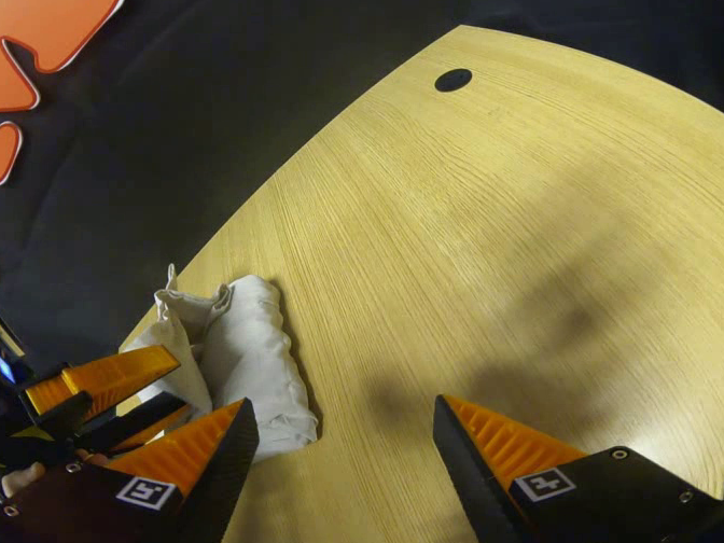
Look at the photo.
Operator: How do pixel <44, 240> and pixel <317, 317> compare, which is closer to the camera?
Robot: Pixel <317, 317>.
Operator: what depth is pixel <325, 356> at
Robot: 30.4cm.
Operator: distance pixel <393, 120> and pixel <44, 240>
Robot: 61.7cm.
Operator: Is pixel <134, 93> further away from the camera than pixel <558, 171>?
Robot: Yes.
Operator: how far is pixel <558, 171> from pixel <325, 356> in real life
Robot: 27.3cm.
